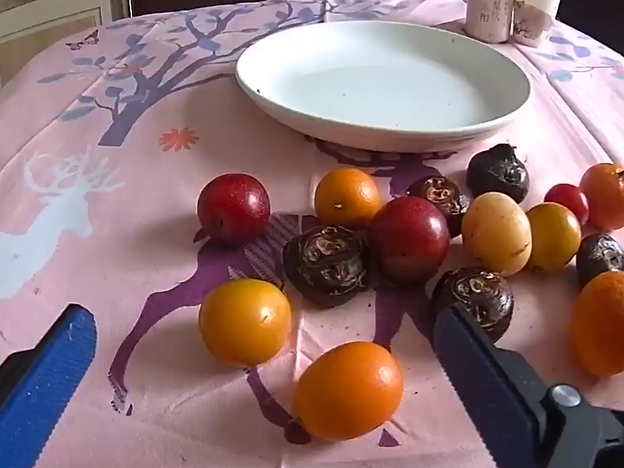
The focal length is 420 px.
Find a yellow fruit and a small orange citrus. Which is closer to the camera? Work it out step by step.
Yellow fruit: at (245, 319), depth ≈ 15.4 cm
Small orange citrus: at (346, 195), depth ≈ 21.2 cm
Compare the depths: 15.4 < 21.2
Answer: yellow fruit
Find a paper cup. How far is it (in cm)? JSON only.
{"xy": [538, 0], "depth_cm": 40.1}
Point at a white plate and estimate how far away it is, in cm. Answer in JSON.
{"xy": [372, 85], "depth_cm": 35.6}
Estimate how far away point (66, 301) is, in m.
0.204
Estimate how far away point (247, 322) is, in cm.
15.4
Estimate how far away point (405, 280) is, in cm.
19.0
